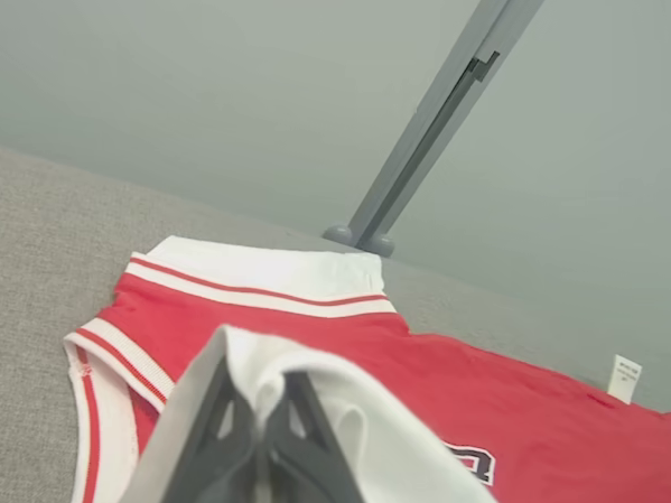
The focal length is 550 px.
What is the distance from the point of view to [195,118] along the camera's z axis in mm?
649

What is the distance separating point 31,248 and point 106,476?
0.465 ft

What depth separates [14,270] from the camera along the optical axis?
25.2 cm

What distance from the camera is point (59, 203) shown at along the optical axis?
1.045ft

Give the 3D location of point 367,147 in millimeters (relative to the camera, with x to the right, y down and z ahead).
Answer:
(39, -128, 721)

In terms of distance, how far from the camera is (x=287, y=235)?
1.364 feet

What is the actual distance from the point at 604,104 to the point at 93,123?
2.068 ft

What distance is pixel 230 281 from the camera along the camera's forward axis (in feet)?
0.986

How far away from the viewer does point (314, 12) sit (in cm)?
61.5

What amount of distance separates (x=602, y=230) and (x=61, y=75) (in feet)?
2.525

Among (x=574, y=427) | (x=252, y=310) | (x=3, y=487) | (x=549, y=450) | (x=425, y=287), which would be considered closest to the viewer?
(x=3, y=487)

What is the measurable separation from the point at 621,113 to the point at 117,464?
77.5 centimetres

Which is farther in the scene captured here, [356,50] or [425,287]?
[356,50]

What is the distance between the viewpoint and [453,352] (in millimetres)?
347

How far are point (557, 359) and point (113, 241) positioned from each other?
0.347 metres

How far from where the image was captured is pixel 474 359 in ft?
1.180

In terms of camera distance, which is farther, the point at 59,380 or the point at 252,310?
the point at 252,310

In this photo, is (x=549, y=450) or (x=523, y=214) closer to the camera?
(x=549, y=450)

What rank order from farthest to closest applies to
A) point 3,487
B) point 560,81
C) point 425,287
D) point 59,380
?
point 560,81
point 425,287
point 59,380
point 3,487

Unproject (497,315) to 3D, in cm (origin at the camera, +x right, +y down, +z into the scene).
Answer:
(13.4, 5.4, 47.0)

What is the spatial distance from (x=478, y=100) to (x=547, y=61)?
8.7cm

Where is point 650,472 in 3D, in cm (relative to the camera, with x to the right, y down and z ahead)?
(20.0, 14.0, 35.0)

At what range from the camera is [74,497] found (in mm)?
176
